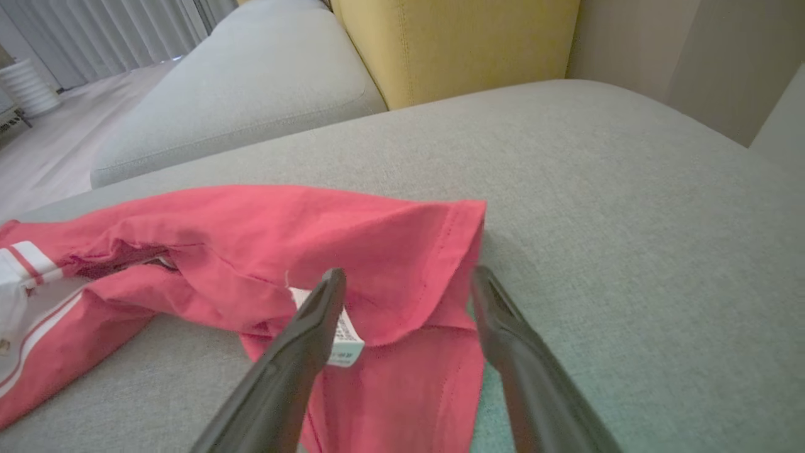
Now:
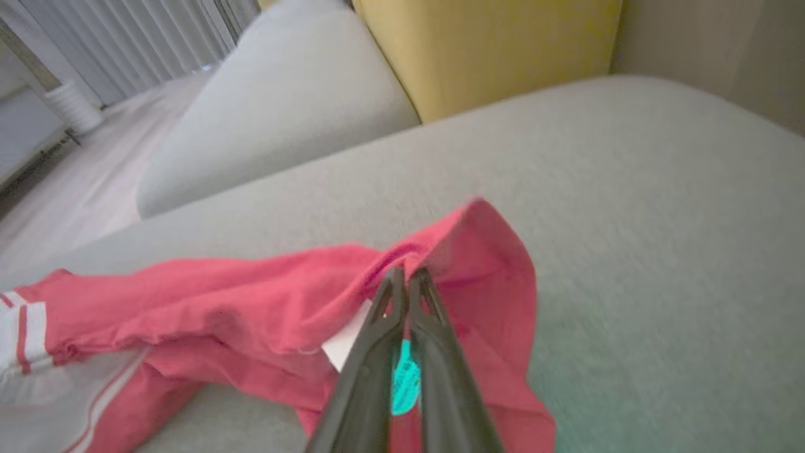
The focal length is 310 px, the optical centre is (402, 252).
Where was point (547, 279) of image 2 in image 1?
[489, 232]
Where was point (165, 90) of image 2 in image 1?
[130, 77]
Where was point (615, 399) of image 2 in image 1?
[542, 326]
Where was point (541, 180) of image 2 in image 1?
[492, 154]
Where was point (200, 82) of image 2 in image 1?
[168, 67]
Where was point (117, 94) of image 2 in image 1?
[78, 78]
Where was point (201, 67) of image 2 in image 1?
[171, 58]
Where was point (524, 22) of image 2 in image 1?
[487, 24]
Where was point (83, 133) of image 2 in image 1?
[35, 115]
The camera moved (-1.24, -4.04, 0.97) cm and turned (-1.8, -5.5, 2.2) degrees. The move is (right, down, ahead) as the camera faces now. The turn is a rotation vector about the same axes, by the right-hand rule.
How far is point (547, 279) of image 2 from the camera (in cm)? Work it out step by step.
In image 1: (489, 232)
Lens distortion: small
With the camera's turn undone = (489, 232) rotated by (1.8, 5.5, -2.2) degrees = (521, 217)
Shift in y = 217 − 279 = -62 px
Pixels from centre = 217 − 252 = -35 px
Depth = (focal length × move down − pixels from centre × move ahead) ÷ shift = (310 × (-4.04) − (-35) × 0.97) ÷ (-62) = (-1252.4 − (-33.95)) ÷ (-62) = -1218.45 ÷ (-62) = 19.7 cm
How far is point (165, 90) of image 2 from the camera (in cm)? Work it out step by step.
In image 1: (130, 77)
Lens distortion: too large to triangulate
Depth ≈ 280.9 cm
